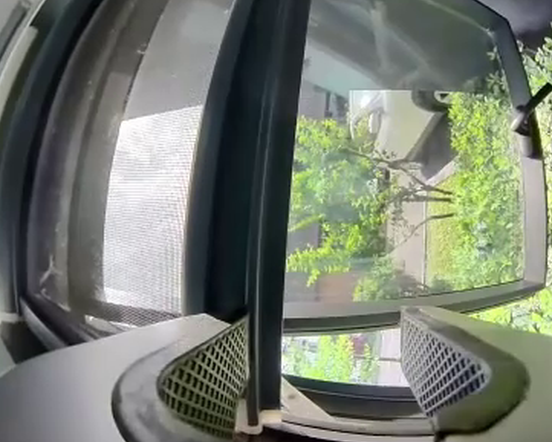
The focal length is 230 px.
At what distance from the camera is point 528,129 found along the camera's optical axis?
0.267m

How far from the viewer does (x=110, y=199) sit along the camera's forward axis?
0.282 meters

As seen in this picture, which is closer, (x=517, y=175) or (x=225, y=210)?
(x=225, y=210)

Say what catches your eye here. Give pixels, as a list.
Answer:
- bar (271, 113)

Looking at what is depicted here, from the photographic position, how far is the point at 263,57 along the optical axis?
0.123 metres

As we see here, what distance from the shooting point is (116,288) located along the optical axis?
274 millimetres

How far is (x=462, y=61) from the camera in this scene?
1.049ft

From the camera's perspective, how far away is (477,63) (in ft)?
1.046

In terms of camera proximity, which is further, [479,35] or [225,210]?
[479,35]

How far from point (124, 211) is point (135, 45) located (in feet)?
0.820

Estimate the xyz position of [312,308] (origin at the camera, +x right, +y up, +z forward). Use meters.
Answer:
(0.042, -0.106, 0.272)

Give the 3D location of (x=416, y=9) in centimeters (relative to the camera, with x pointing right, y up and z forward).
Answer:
(28.0, 45.6, 31.9)

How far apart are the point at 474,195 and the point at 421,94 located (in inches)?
8.26

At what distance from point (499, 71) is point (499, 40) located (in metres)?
0.098

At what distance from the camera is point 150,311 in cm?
25.4

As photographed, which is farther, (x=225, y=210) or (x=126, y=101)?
(x=126, y=101)

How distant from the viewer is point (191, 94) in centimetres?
28.2

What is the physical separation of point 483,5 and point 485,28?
7.3 cm
